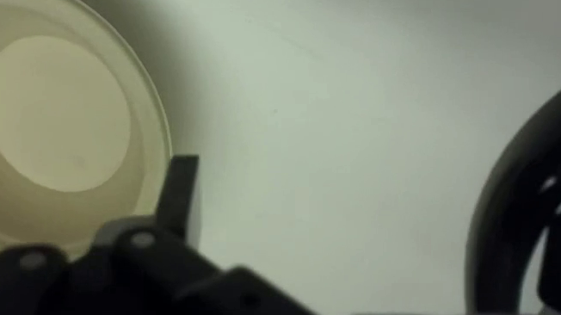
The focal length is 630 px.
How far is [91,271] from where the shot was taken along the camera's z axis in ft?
0.377

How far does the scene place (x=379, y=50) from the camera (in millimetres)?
285

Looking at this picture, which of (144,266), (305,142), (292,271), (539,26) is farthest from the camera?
(292,271)

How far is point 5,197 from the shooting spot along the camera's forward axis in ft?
1.121

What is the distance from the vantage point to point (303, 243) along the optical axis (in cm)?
33.4

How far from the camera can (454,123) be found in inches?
11.48

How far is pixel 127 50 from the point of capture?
0.272 m

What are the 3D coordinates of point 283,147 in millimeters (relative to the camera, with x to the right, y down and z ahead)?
(1, -5, 314)

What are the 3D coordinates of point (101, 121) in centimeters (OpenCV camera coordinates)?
(-9.4, -1.9, 32.6)

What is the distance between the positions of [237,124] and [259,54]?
3.8cm

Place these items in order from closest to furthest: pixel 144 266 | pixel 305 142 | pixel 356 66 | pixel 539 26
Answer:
pixel 144 266 < pixel 539 26 < pixel 356 66 < pixel 305 142

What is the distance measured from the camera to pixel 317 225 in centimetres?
32.8

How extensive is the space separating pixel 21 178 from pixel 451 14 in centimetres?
24.4

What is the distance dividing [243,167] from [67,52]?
0.108m

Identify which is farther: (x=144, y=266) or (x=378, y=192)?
(x=378, y=192)

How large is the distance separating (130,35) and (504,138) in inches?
7.21

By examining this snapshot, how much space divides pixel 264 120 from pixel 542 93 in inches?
4.93

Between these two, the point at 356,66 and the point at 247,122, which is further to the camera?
the point at 247,122

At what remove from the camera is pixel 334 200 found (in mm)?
320

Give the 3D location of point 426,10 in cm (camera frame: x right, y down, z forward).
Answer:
(6.3, -6.4, 27.4)

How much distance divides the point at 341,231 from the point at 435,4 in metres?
0.122

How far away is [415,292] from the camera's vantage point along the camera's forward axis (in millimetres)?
331

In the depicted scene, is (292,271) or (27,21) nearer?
(27,21)
